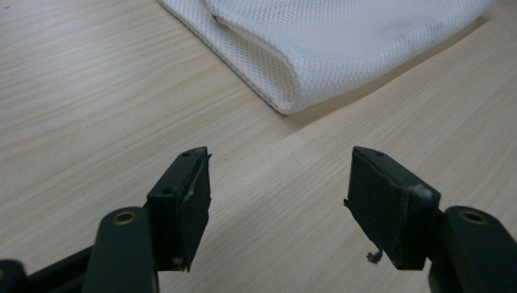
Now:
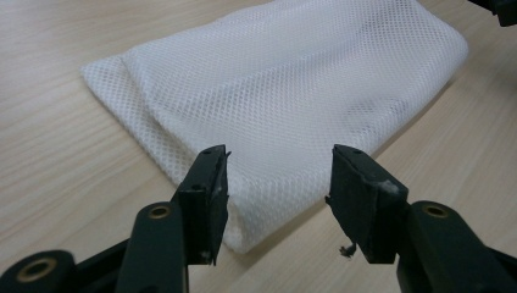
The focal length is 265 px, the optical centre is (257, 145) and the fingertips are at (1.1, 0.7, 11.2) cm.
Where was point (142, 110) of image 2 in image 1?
[206, 13]
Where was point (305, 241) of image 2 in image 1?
[343, 119]
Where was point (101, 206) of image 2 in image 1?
[176, 81]
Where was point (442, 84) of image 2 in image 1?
[477, 14]
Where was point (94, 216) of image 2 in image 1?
[171, 86]
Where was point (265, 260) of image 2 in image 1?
[309, 128]
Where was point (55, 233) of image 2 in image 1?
[144, 92]
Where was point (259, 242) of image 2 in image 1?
[306, 107]
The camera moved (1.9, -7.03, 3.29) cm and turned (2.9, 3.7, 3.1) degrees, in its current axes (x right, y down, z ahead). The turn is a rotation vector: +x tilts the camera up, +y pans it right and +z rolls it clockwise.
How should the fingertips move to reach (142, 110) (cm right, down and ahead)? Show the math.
Match in image 1: (206, 13)
Lens distortion: small
Without the rotation = (206, 13) rotated by (-2.9, -3.7, -3.1) degrees = (183, 31)
Parallax in y = 31 − 110 = -79 px
Pixels from centre = 31 − 145 = -114 px
Depth = (focal length × move down − pixels from centre × move ahead) ÷ parallax = (265 × (-7.03) − (-114) × 3.29) ÷ (-79) = (-1862.95 − (-375.06)) ÷ (-79) = -1487.89 ÷ (-79) = 18.8 cm
Right of the camera = (x − centre x) × depth ÷ focal length = (142 − 257) × 18.8 ÷ 265 = -8.2 cm
Down from the camera = (y − centre y) × depth ÷ focal length = (110 − 145) × 18.8 ÷ 265 = -2.5 cm
From the fingertips = (right, down, depth) − fingertips = (-8.2, -2.5, 18.8) − (1.1, 0.7, 11.2) = (-9.3, -3.2, 7.6) cm
Between the fingers? no
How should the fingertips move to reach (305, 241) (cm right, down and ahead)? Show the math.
Match in image 1: (343, 119)
Lens distortion: small
Without the rotation = (343, 119) rotated by (-2.9, -3.7, -3.1) degrees = (323, 129)
Parallax in y = 129 − 241 = -112 px
Pixels from centre = 129 − 145 = -16 px
Depth = (focal length × move down − pixels from centre × move ahead) ÷ parallax = (265 × (-7.03) − (-16) × 3.29) ÷ (-112) = (-1862.95 − (-52.64)) ÷ (-112) = -1810.31 ÷ (-112) = 16.2 cm
Right of the camera = (x − centre x) × depth ÷ focal length = (305 − 257) × 16.2 ÷ 265 = 2.9 cm
Down from the camera = (y − centre y) × depth ÷ focal length = (241 − 145) × 16.2 ÷ 265 = 5.9 cm
From the fingertips = (right, down, depth) − fingertips = (2.9, 5.9, 16.2) − (1.1, 0.7, 11.2) = (1.8, 5.2, 5.0) cm
Between the fingers? no
